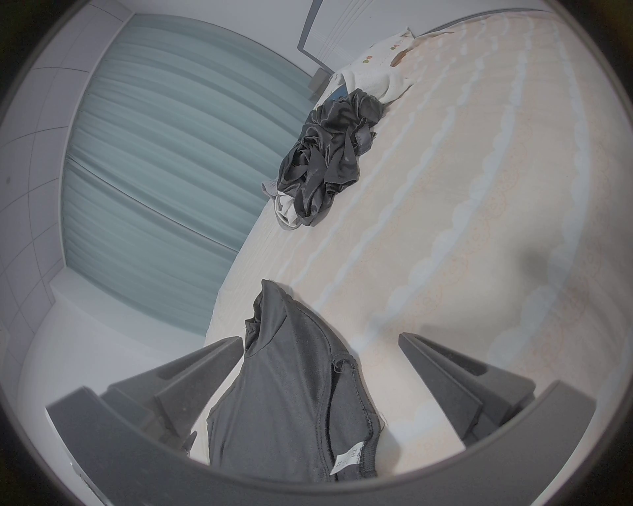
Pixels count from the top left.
Q: For this image, determine the depth of the surface at (376,256). [inches]
A: ~6.5 in.
Q: For this image, determine the depth of the surface at (355,153). [inches]
A: ~11.6 in.
Q: For this image, determine the depth of the surface at (338,196). [inches]
A: ~11.4 in.
Q: For this image, determine the depth of the surface at (248,193). [inches]
A: ~53.8 in.
Q: For this image, determine the depth of the surface at (355,209). [inches]
A: ~9.0 in.
